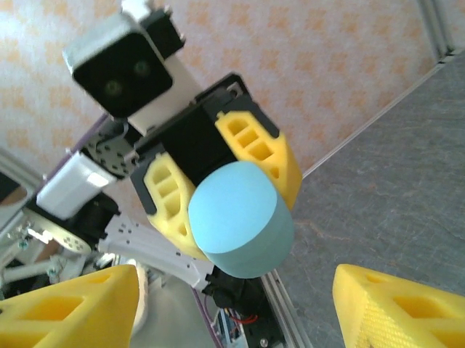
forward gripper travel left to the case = 1.0 in
